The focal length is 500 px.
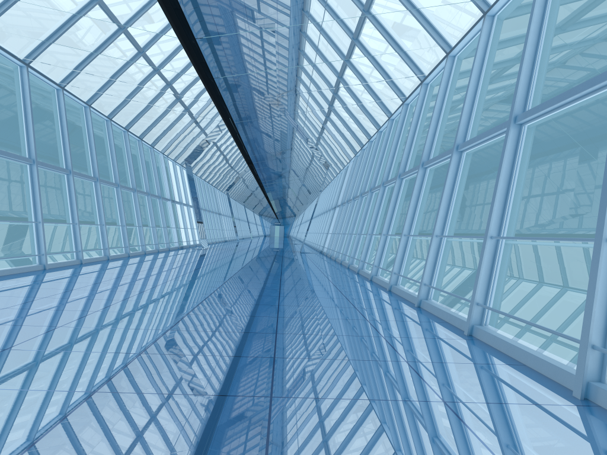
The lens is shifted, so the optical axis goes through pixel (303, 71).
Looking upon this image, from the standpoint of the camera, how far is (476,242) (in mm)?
25262

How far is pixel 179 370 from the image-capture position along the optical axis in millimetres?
3380

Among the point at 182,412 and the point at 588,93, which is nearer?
the point at 182,412

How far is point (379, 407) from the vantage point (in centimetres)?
280

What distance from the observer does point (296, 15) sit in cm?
711

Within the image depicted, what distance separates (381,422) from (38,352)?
265 centimetres

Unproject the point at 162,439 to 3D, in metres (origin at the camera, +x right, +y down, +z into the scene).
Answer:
(-0.64, 1.66, 2.26)

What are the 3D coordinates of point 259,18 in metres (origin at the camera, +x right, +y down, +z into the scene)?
(-0.62, -0.73, 7.00)

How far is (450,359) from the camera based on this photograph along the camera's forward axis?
13.0 feet

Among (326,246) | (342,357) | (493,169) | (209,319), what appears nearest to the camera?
(342,357)

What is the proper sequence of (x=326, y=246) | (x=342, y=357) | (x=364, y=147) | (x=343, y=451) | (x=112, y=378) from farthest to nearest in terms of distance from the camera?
(x=326, y=246)
(x=364, y=147)
(x=342, y=357)
(x=112, y=378)
(x=343, y=451)

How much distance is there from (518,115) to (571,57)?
40.1m

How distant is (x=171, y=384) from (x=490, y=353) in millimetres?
2687

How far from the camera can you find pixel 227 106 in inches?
445

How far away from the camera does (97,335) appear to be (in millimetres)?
4390

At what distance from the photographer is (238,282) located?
9220 mm

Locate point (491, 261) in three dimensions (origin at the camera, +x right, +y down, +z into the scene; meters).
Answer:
(1.95, 1.98, 5.22)

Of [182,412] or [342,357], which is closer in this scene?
[182,412]

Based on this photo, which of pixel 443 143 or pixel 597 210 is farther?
pixel 597 210

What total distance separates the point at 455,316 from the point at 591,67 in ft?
137

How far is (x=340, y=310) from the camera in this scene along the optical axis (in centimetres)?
634

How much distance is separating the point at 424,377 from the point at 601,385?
3.50 feet

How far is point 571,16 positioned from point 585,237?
61.6 ft
